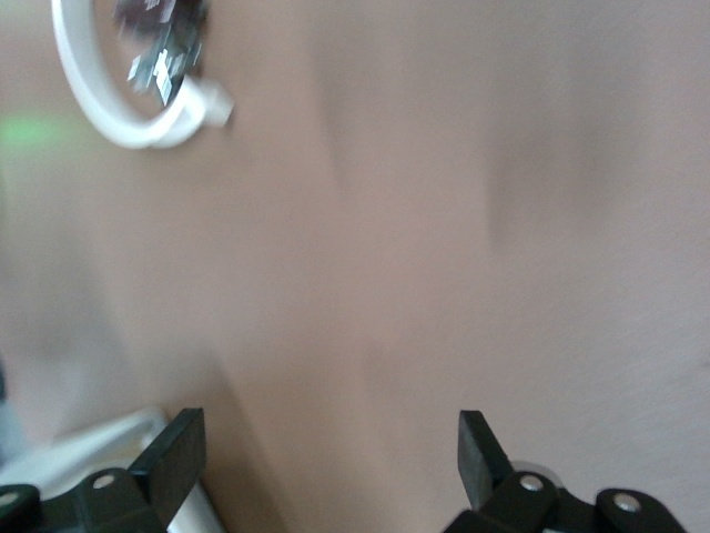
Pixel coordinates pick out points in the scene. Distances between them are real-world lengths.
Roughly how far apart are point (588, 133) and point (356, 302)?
0.159m

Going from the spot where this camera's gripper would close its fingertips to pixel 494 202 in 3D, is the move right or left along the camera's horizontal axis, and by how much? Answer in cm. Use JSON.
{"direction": "right", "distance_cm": 7.9}

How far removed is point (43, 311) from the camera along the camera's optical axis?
0.517 meters

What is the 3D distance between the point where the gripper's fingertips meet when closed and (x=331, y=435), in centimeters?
17.3

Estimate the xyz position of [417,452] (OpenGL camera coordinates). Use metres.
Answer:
(0.040, -0.122, -0.288)

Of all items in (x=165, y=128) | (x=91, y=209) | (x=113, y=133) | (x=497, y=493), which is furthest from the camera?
(x=91, y=209)

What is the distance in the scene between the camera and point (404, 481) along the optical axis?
0.301 m

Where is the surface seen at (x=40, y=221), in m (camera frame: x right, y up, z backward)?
(-0.344, 0.054, -0.461)

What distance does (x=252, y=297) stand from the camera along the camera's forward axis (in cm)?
32.7

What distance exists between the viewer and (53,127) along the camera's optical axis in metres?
0.400

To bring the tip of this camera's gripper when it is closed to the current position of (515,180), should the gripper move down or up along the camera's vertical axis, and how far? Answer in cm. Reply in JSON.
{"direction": "up", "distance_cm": 10.7}

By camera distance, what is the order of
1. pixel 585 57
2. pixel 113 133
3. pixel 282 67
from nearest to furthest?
pixel 585 57
pixel 282 67
pixel 113 133

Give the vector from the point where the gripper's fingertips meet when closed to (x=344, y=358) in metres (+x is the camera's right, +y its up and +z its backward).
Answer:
(0.001, 0.002, -0.133)

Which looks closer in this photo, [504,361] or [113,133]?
[504,361]

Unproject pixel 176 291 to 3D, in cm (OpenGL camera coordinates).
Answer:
(-15.8, -1.8, -37.3)

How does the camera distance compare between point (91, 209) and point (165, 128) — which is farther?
point (91, 209)

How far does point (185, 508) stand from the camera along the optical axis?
0.434 m

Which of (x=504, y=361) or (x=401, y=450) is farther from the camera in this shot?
(x=401, y=450)

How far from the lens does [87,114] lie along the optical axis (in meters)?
0.369

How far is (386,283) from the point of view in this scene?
0.866 ft

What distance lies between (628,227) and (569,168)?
0.121ft

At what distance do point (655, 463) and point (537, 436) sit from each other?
0.181 feet

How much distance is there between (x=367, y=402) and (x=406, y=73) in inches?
8.20

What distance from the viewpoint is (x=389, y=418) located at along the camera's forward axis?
0.292 m

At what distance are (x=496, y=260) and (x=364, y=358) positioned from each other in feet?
0.370

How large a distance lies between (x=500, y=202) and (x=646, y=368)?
0.344 ft

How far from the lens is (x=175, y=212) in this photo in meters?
0.345
